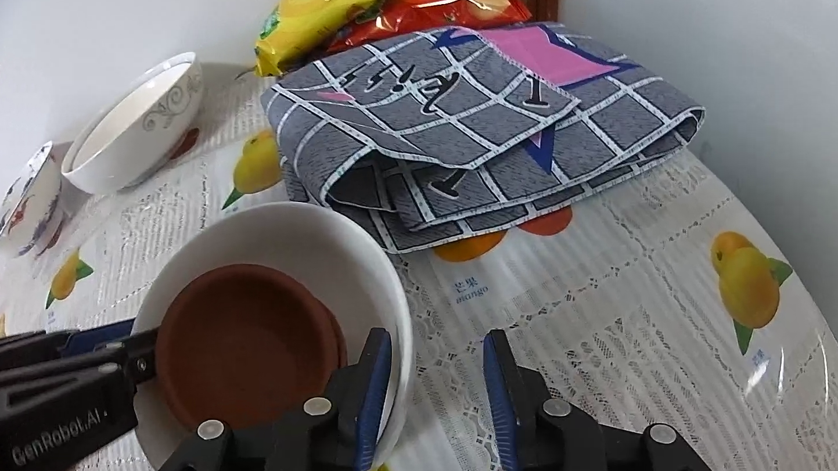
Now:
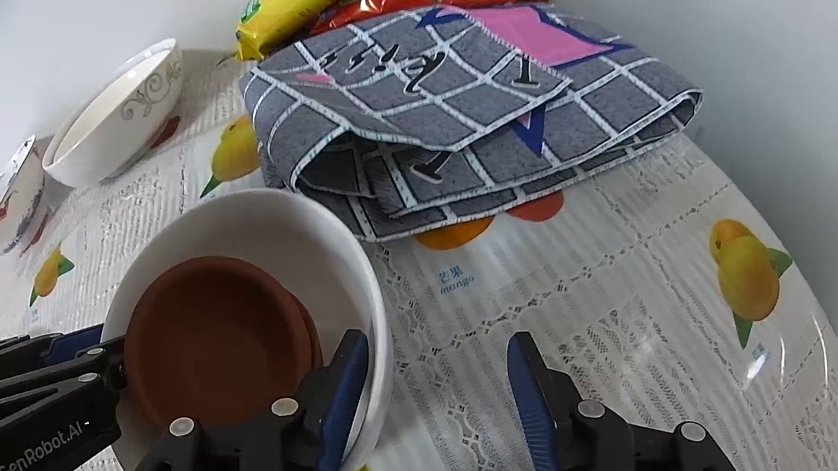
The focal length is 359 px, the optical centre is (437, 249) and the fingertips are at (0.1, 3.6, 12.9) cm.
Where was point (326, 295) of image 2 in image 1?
[351, 302]
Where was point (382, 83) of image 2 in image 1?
[400, 102]
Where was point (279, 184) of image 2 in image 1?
[303, 198]
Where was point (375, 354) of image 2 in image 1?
[400, 357]
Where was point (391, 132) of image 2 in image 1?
[412, 152]
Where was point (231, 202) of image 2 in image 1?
[259, 214]
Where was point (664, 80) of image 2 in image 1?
[668, 98]
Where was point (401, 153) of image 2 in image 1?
[420, 170]
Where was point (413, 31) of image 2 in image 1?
[429, 52]
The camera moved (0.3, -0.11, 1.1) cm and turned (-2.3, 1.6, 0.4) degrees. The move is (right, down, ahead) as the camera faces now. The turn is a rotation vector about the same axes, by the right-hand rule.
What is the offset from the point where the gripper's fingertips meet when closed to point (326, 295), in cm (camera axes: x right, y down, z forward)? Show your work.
Same point in image 1: (351, 302)
Lens distortion: too large to triangulate
Depth by eye ≈ 12.4 cm
Right of the camera ≈ -4.0 cm
Down from the camera ≈ 1.6 cm
Offset = (right, down, depth) − fingertips = (-4.0, 1.6, 12.4) − (0.1, 3.6, 12.9) = (-4.1, -2.0, -0.5) cm
Between the fingers? no
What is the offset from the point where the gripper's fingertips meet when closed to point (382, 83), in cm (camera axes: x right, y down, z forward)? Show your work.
Same point in image 1: (400, 102)
Lens distortion: small
Corrected for the turn = (400, 102) rotated by (2.3, -1.6, -0.4) degrees = (388, 85)
Disparity in x = 388 − 382 = 6 px, too small to triangulate
Depth by eye ≈ 20.1 cm
Right of the camera ≈ -3.4 cm
Down from the camera ≈ -10.2 cm
Offset = (right, down, depth) − fingertips = (-3.4, -10.2, 20.1) − (0.1, 3.6, 12.9) = (-3.5, -13.8, 7.2) cm
Between the fingers? no
